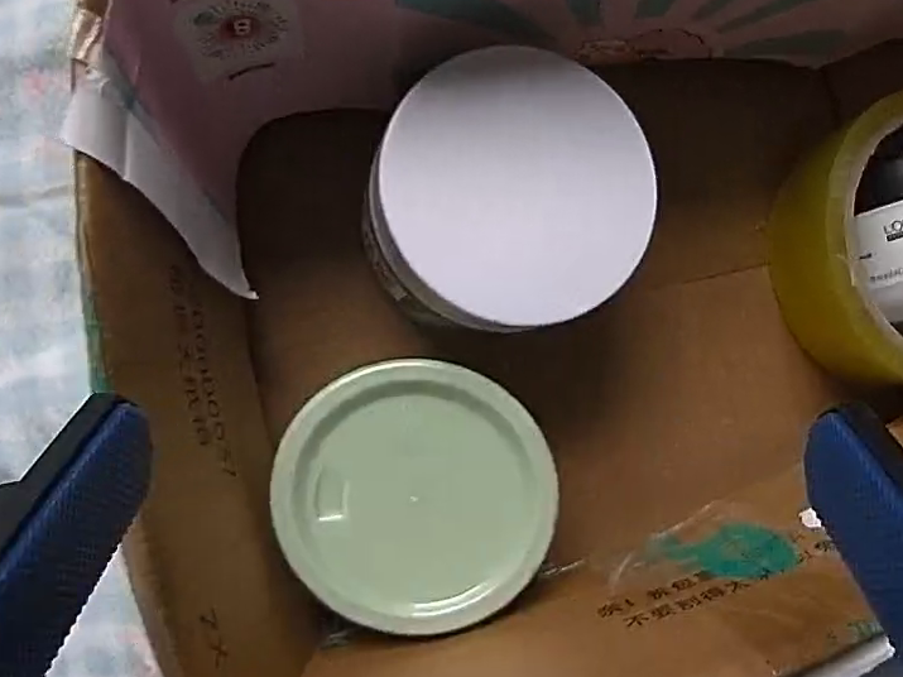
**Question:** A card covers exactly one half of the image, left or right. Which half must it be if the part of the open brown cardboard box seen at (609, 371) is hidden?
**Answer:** right

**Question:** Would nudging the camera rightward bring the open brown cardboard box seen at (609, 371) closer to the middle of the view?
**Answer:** yes

